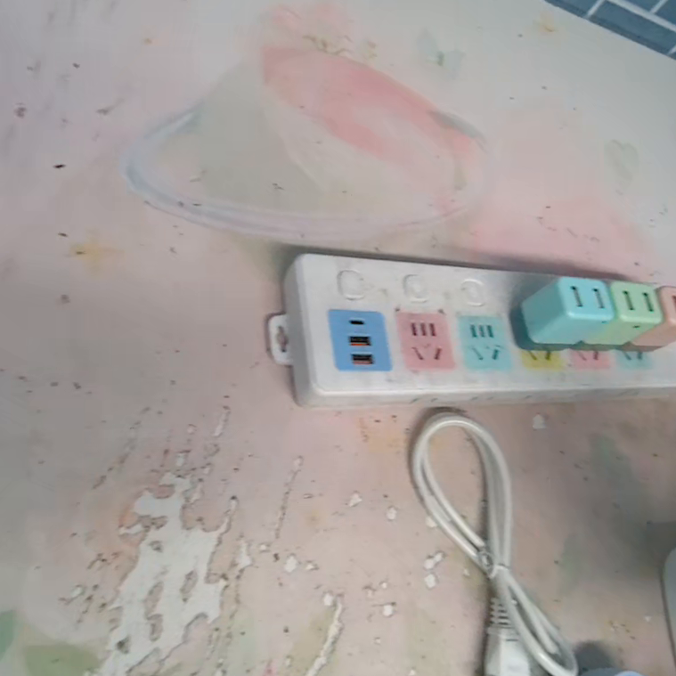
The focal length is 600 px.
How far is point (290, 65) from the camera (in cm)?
41.7
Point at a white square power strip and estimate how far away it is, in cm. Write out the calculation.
Position in the image: (388, 333)
Edge pixels: (481, 269), (481, 403)
Apparent size = 403 - 269 = 134 px
Actual size ~ 8.2 cm
Depth = focal length * actual size / apparent size = 600 * 8.2 / 134 = 36.7 cm
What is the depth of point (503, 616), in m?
0.34
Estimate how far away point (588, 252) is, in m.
0.49
